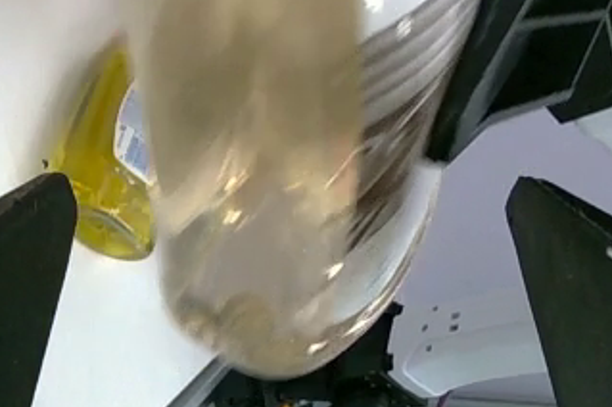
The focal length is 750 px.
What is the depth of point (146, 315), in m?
0.558
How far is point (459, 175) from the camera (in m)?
0.928
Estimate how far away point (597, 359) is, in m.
0.108
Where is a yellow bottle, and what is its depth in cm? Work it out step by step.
Pixel: (100, 152)
Edges: (86, 87), (116, 257)
Size in pixels = √((116 - 86)² + (257 - 87)²) = 173 px
Actual size ≈ 11.7 cm
Depth = focal length · actual size / size in pixels = 750 · 11.7 / 173 = 50.7 cm
